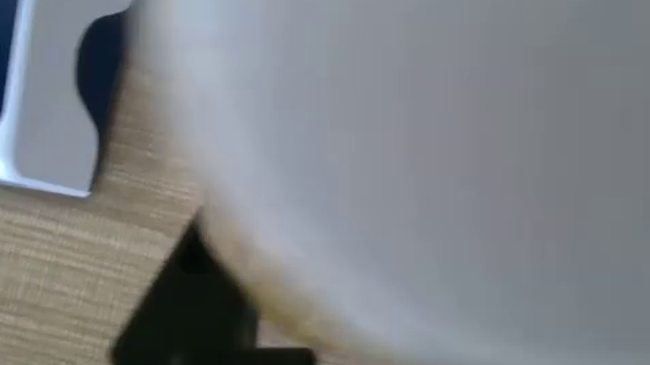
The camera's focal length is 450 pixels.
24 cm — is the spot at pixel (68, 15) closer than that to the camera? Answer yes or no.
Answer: yes
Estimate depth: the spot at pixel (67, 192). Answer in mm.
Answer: 184 mm, roughly.
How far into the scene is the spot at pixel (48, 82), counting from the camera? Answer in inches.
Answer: 6.2 in from the camera.
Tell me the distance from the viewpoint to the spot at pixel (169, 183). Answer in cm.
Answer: About 18.7 cm.
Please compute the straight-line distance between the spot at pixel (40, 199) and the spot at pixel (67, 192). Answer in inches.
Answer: 0.6 in
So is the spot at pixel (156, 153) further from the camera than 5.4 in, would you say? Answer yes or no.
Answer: yes
